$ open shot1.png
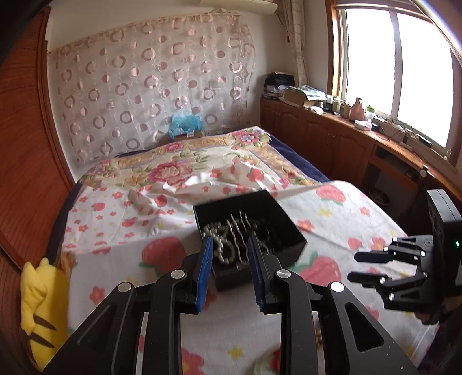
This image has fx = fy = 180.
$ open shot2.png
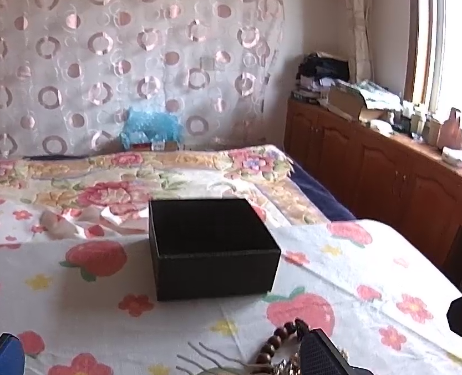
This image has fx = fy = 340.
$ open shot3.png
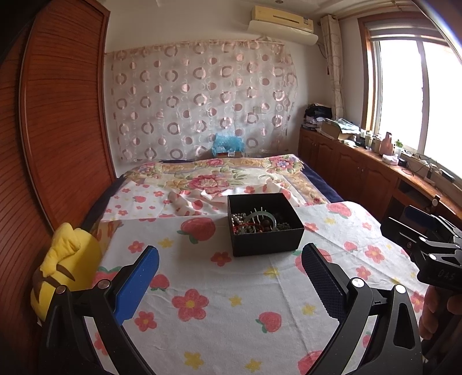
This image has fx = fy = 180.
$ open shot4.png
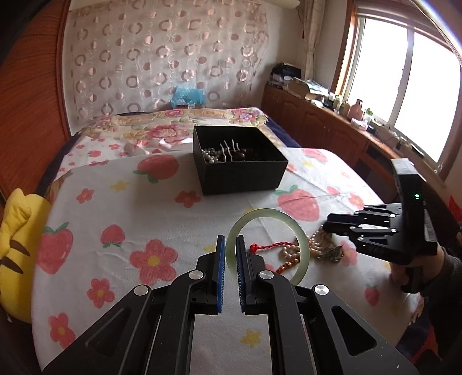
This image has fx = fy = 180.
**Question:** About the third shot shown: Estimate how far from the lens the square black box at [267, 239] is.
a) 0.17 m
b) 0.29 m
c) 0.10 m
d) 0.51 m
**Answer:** b)

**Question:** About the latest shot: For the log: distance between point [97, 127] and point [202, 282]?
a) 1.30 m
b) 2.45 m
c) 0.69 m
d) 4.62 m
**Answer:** a)

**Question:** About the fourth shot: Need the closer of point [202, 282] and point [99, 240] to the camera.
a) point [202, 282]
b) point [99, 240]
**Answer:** a)

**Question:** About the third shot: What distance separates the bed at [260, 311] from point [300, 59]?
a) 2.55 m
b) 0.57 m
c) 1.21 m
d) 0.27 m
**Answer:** a)

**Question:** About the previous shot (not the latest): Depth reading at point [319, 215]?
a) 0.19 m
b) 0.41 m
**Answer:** b)

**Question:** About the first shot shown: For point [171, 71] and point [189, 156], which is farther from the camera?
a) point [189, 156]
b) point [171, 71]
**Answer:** b)

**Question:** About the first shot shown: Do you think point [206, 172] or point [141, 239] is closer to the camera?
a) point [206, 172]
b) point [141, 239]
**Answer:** b)

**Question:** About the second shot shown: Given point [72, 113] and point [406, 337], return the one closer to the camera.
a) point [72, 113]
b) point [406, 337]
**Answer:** b)

